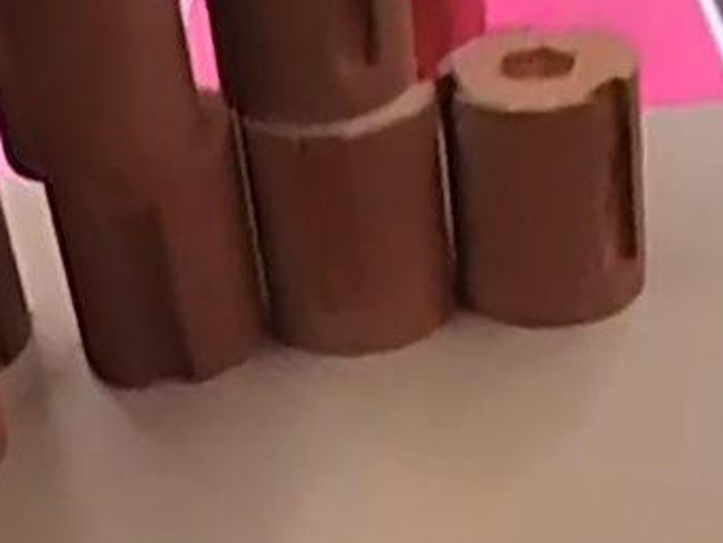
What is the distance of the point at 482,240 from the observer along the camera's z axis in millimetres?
667

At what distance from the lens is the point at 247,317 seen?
0.652 meters

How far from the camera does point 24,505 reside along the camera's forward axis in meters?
0.603

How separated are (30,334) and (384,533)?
0.188 m

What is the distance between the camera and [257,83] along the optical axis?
2.063 ft

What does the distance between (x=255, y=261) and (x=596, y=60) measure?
154 mm

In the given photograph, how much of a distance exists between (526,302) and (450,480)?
105 millimetres

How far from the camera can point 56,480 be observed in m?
0.612

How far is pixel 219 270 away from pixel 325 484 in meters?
0.092

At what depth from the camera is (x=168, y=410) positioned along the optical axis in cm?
62.9

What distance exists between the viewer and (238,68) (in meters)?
0.626

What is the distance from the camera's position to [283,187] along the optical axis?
2.041 ft

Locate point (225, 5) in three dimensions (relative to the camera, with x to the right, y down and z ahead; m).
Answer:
(-0.051, -0.100, 0.609)

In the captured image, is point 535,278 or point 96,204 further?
point 535,278

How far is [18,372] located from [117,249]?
0.266 ft

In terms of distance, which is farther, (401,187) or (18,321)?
(18,321)

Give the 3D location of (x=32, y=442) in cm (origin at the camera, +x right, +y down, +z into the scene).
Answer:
(-12.6, 6.5, 62.3)

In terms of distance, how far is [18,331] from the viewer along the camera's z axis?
70.3cm

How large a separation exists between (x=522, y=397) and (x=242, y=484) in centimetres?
11.6

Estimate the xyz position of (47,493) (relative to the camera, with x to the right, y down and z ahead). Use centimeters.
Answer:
(-11.7, 8.3, 60.9)
